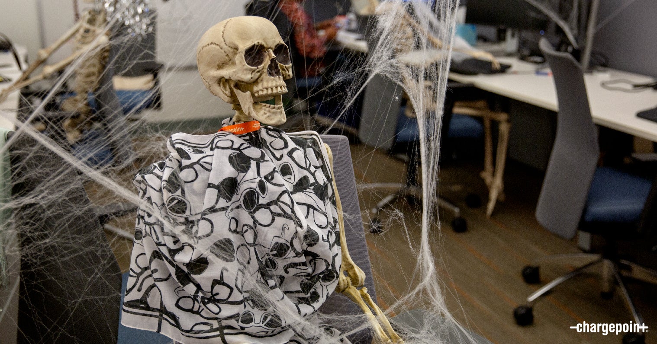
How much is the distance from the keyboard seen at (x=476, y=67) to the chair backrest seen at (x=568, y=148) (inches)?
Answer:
38.9 inches or so.
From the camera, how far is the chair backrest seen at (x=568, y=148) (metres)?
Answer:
2.391 metres, roughly.
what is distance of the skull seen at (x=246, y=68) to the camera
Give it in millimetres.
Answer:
Estimated at 1282 millimetres.
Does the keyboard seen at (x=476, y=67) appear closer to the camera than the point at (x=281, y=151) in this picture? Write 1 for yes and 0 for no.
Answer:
0
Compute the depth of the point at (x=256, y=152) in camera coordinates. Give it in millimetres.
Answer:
About 1339 millimetres.
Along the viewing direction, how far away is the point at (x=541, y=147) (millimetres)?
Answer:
Approximately 3943 millimetres.
